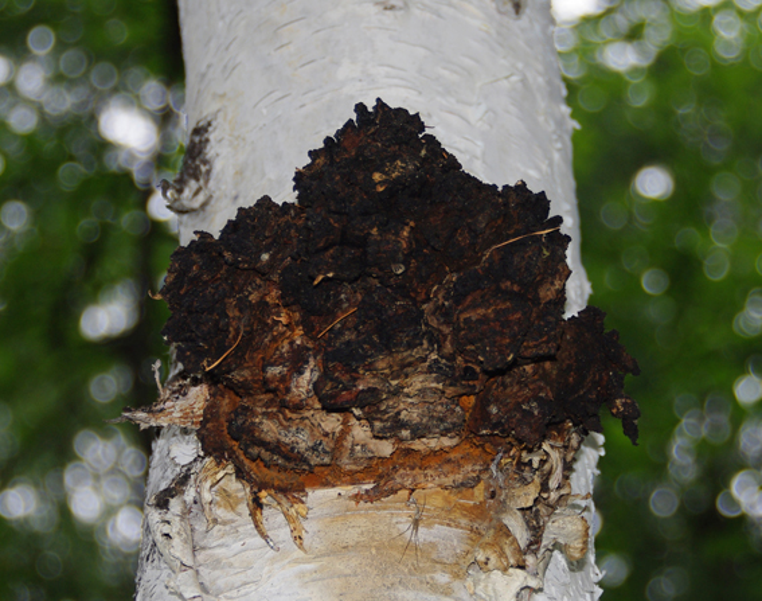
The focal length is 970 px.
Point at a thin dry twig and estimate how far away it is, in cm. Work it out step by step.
Location: (520, 238)
Opposite edges: (484, 253), (559, 226)
Size in the image = sqrt((559 - 484)^2 + (253 - 226)^2) = 80 px
Actual size ≈ 4.2 cm
Depth = focal length * actual size / size in the image = 970 * 4.2 / 80 = 50.9 cm
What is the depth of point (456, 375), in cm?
50.2
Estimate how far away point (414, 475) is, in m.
0.498
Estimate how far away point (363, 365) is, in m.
0.496
